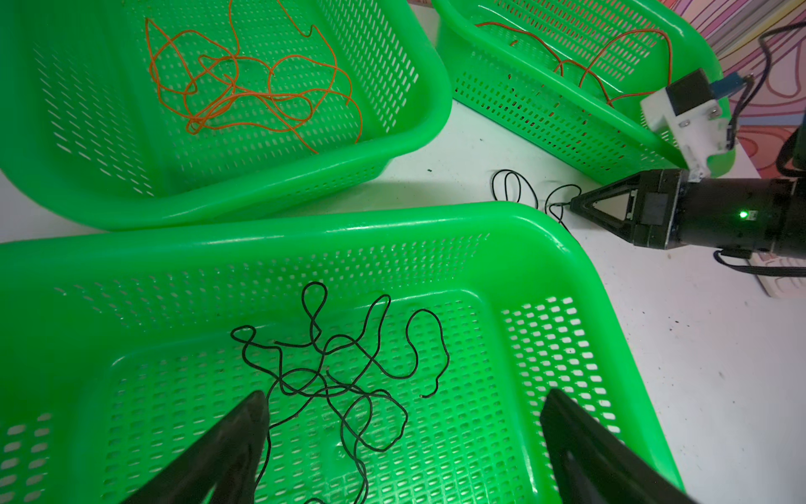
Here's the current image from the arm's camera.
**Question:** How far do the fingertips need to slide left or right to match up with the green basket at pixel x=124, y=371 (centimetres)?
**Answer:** left: 18.3 cm

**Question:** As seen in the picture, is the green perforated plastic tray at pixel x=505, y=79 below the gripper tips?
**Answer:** no

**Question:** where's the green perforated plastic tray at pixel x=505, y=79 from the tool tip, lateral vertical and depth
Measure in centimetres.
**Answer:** right: 11.0 cm; up: 10.3 cm; forward: 27.9 cm

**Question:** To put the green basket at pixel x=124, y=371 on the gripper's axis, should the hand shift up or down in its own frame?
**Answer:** down

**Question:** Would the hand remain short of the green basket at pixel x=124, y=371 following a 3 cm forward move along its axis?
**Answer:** yes

